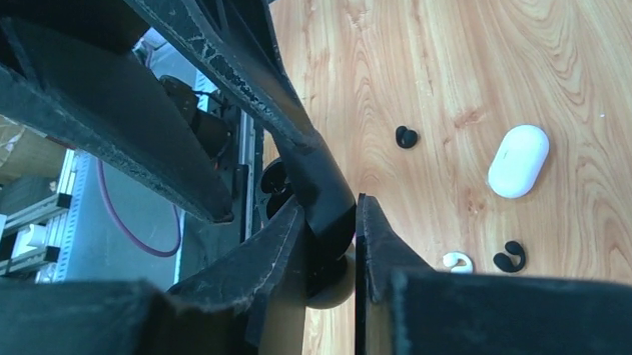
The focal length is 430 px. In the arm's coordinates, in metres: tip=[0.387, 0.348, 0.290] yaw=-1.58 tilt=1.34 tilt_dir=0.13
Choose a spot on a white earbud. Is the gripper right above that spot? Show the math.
White earbud: pixel (453, 257)
Where the gripper would land: (506, 287)
Error right in the picture ≈ -0.041 m
Error up in the picture ≈ 0.030 m
Picture right, in the arm's axes = (cos(yaw), sin(yaw)) = (cos(-1.58), sin(-1.58)) = (-0.009, -1.000)
Picture up, in the arm's axes = (-sin(yaw), cos(yaw)) = (1.000, -0.009)
Move = error right * picture right + error up * picture up = -0.041 * (-0.009, -1.000) + 0.030 * (1.000, -0.009) = (0.030, 0.041) m
Target = tip + move = (0.387, 0.348) + (0.030, 0.041) = (0.417, 0.389) m
Length of the move = sqrt(0.030^2 + 0.041^2) = 0.051 m
Lined up (within 0.02 m)? 0.051 >= 0.02, so no
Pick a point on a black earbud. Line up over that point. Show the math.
Black earbud: pixel (503, 262)
Where the gripper would land: (506, 287)
Error right in the picture ≈ 0.003 m
Error up in the picture ≈ 0.020 m
Picture right, in the arm's axes = (cos(yaw), sin(yaw)) = (cos(-1.58), sin(-1.58)) = (-0.009, -1.000)
Picture up, in the arm's axes = (-sin(yaw), cos(yaw)) = (1.000, -0.009)
Move = error right * picture right + error up * picture up = 0.003 * (-0.009, -1.000) + 0.020 * (1.000, -0.009) = (0.020, -0.003) m
Target = tip + move = (0.387, 0.348) + (0.020, -0.003) = (0.407, 0.345) m
Length of the move = sqrt(0.020^2 + (-0.003)^2) = 0.02022 m
Already lined up (within 0.02 m)? 0.02022 >= 0.02, so no
